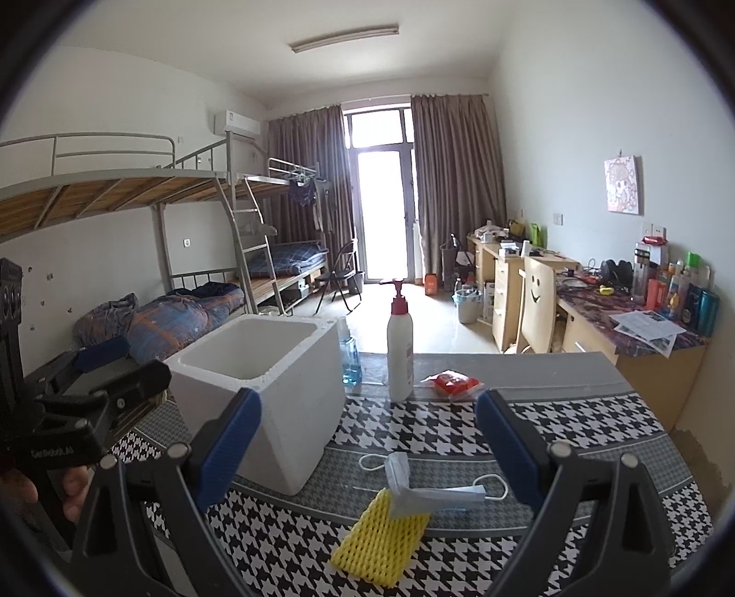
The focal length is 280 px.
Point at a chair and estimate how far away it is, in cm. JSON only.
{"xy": [538, 303], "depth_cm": 103.8}
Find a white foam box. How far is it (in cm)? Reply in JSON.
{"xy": [271, 391], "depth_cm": 23.2}
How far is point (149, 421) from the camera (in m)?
0.376
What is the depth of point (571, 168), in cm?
136.7
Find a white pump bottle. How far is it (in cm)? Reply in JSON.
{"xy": [400, 345], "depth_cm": 40.8}
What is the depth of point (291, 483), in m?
0.261
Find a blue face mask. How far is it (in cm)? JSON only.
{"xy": [429, 501], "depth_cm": 21.1}
